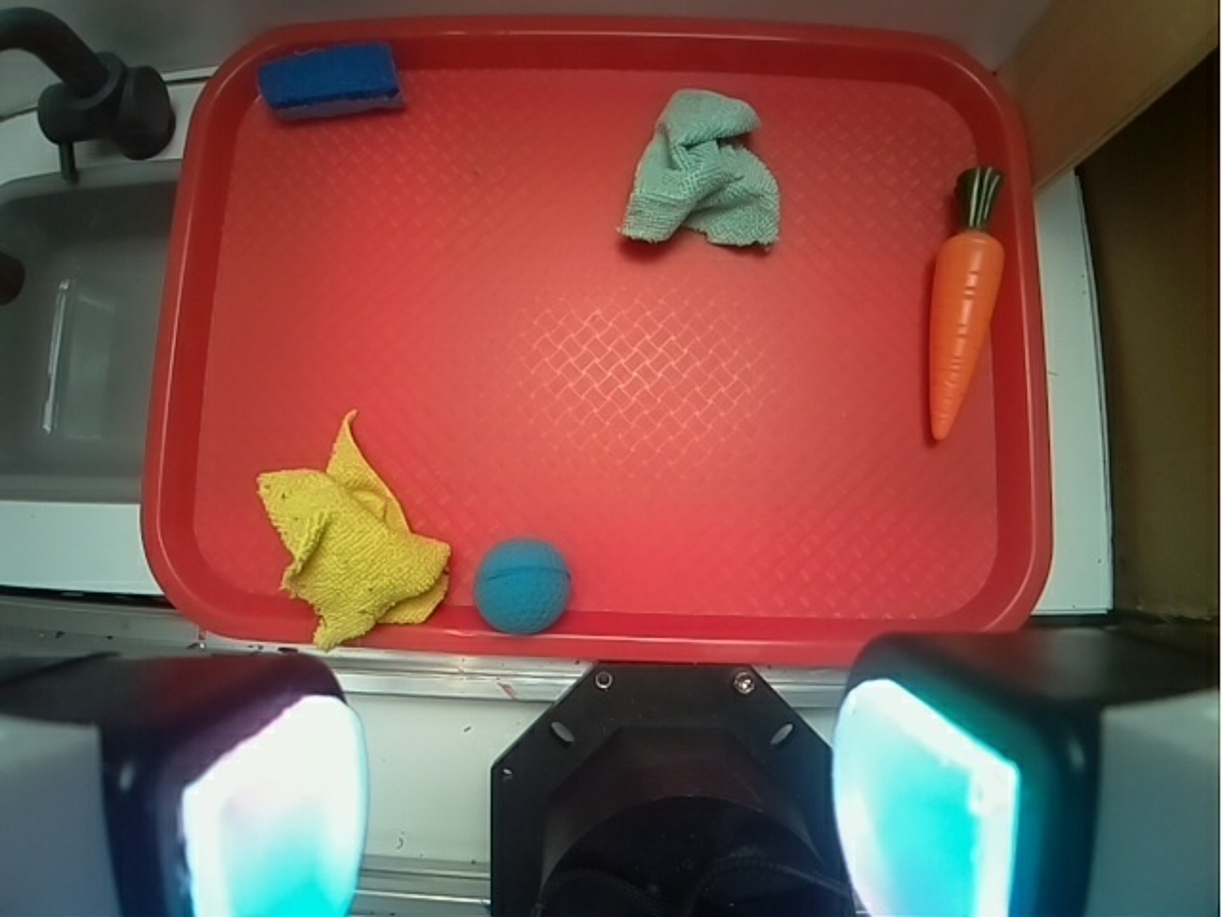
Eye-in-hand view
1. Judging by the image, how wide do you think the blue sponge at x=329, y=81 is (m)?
Roughly 0.034m.
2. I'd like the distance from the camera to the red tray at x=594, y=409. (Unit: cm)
29.2cm, roughly.
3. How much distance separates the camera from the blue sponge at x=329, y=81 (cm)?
I'd estimate 29.9cm.
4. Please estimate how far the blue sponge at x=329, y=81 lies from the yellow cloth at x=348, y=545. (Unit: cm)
roughly 23.1cm
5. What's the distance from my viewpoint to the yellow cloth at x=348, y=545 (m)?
Estimated at 0.241m.
